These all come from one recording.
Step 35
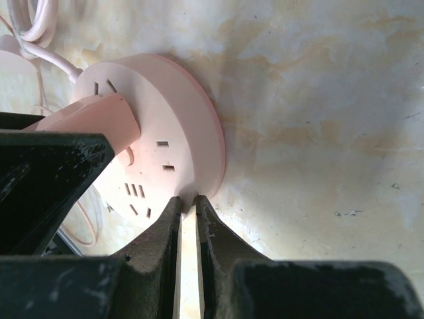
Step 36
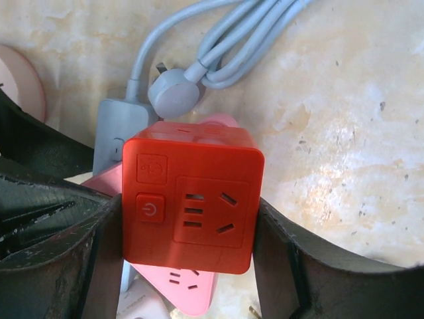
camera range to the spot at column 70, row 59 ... 0.245 meters
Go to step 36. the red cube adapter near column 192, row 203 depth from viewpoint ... 0.119 meters
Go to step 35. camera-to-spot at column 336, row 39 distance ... 0.107 meters
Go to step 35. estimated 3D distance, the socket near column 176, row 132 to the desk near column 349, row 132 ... 0.072 meters
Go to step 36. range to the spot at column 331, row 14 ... 0.202 meters
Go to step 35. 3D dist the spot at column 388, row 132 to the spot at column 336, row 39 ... 0.039 meters
